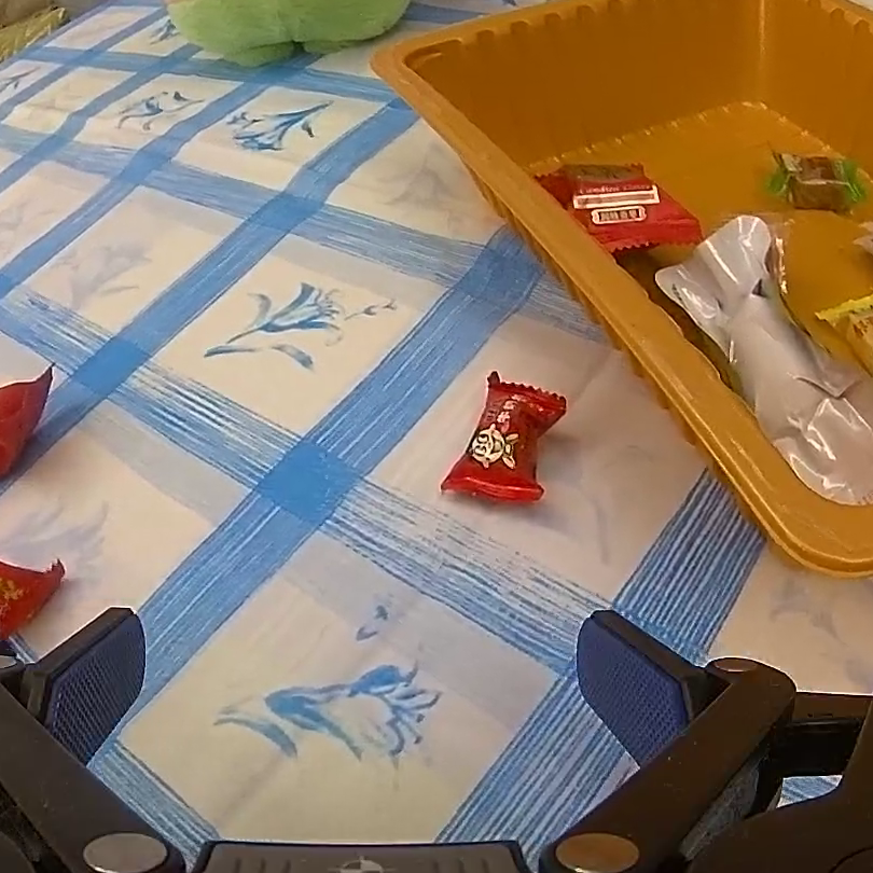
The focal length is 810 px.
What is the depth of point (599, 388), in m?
0.254
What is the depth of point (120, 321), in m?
0.338
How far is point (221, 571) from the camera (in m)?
0.240
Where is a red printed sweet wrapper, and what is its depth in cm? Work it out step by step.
Position in the image: (497, 468)
Edge pixels: (489, 497), (530, 385)
Span in pixels = sqrt((530 - 489)^2 + (497 - 385)^2) = 119 px
Physical span: about 3.6 cm
Distance = focal length * physical span / span in pixels = 810 * 3.6 / 119 = 24.5 cm
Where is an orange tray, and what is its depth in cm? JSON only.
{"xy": [700, 74], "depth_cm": 32.9}
